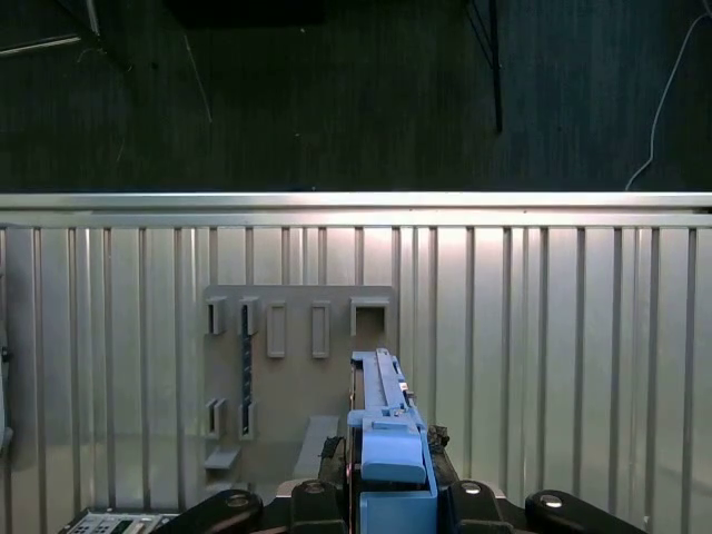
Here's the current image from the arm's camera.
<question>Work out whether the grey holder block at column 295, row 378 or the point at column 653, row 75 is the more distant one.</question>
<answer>Looks like the point at column 653, row 75.</answer>
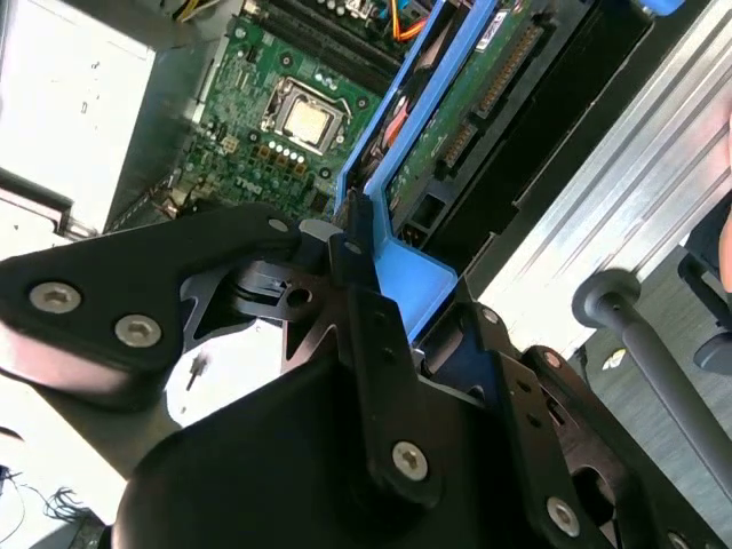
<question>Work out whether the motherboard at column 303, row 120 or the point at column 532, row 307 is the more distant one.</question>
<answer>Looks like the point at column 532, row 307.</answer>
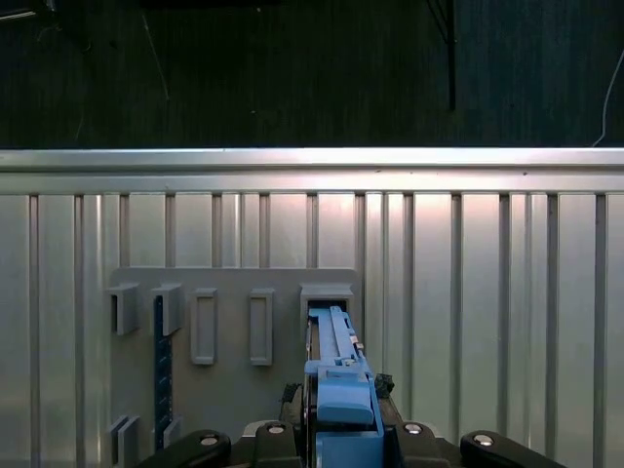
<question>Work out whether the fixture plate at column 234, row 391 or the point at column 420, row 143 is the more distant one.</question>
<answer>Looks like the point at column 420, row 143.</answer>
